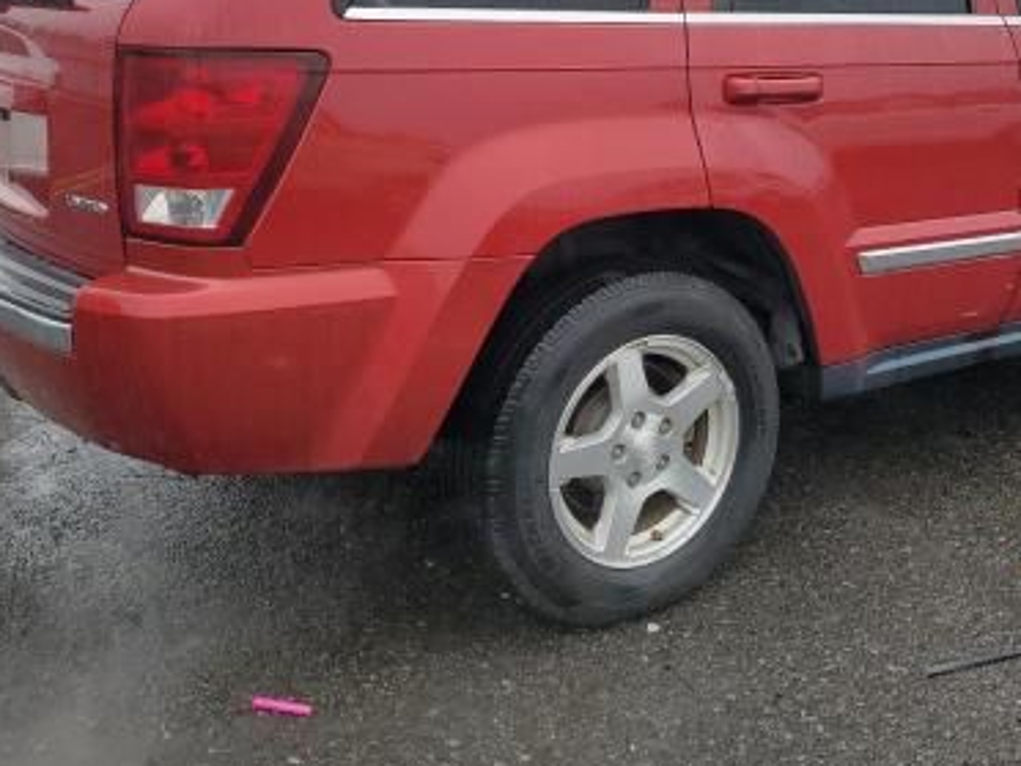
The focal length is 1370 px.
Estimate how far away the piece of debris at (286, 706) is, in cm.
266.2
